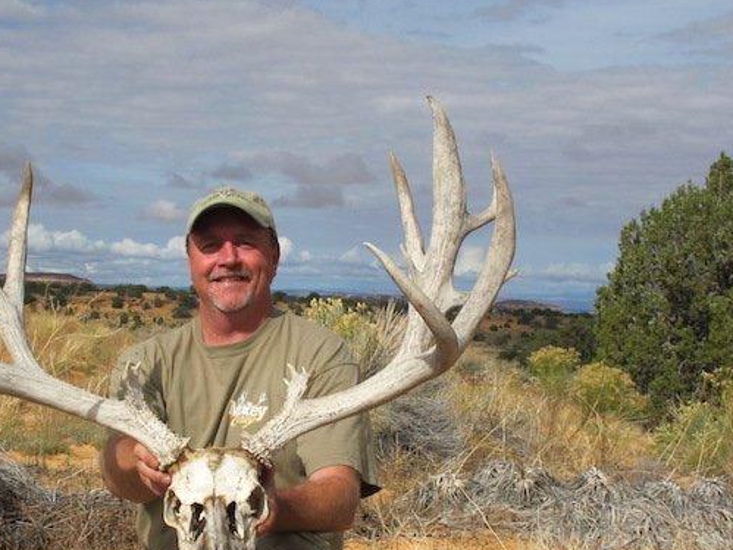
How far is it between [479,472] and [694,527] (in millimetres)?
1517

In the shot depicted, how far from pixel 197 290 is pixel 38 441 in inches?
177

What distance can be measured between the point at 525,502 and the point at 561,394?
203 inches

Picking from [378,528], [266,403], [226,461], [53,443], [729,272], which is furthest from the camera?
[729,272]

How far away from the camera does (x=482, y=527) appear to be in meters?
6.62

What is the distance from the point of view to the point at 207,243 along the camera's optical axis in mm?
3616

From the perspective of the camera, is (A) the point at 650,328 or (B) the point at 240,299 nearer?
(B) the point at 240,299

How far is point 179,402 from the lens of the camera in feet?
11.6

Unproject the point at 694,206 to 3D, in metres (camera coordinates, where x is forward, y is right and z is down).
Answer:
(20.60, 6.65, -1.31)

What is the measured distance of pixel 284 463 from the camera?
3293 mm

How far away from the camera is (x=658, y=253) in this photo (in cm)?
2068

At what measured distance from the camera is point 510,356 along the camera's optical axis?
88.5 ft

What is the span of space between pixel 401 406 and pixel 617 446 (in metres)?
2.79

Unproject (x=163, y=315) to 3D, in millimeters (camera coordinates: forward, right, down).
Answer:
(22434, -4890, 973)

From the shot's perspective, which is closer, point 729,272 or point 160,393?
point 160,393

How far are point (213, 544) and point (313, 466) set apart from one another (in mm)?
674

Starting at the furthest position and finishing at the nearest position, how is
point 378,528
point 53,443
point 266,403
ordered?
point 53,443
point 378,528
point 266,403

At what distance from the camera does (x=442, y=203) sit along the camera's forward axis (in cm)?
322

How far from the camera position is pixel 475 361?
1710cm

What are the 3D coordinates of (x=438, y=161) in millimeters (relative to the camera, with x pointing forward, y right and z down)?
(3196, 226, -361)

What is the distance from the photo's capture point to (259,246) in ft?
11.9

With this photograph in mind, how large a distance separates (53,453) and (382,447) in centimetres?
278
